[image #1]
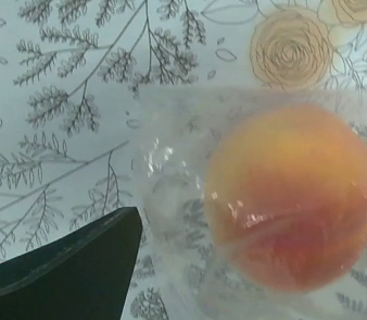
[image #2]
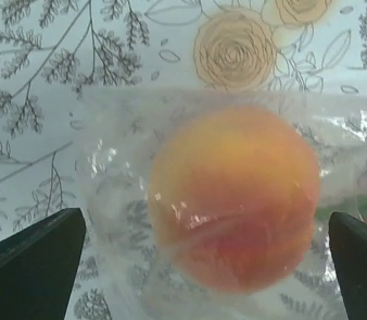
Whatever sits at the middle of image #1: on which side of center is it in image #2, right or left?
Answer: Left
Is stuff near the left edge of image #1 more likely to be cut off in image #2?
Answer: Yes
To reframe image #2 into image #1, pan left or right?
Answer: Left
